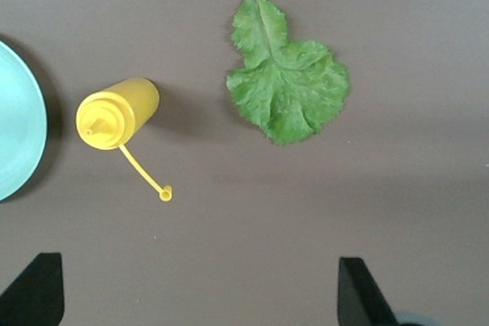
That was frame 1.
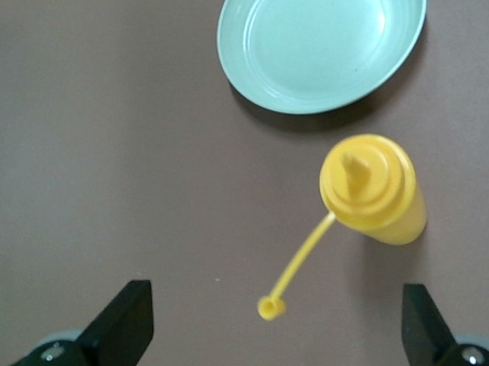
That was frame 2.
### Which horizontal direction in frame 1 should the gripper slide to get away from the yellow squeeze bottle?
right

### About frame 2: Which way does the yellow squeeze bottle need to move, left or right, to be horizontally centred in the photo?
left

